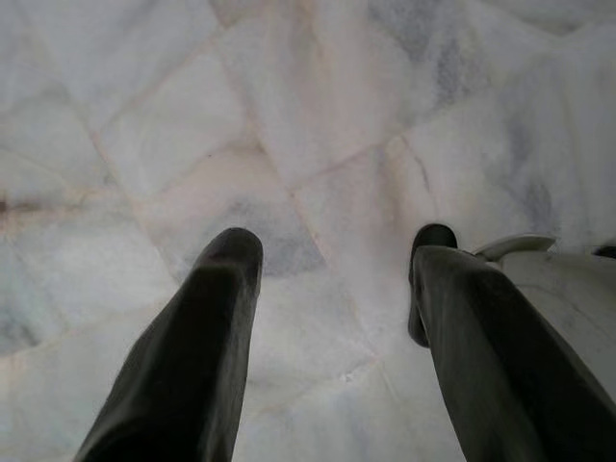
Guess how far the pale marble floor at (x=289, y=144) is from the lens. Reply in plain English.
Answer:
The camera is 63.3 cm from the pale marble floor at (x=289, y=144).
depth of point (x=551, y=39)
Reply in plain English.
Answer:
58.2 cm.
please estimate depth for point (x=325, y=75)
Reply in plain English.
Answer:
Point (x=325, y=75) sits about 61.8 cm away.
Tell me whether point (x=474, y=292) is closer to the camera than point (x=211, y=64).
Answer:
Yep.
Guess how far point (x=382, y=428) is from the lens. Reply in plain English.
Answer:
The depth is 66.2 cm.
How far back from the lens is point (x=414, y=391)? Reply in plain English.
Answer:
Its depth is about 64.9 cm.
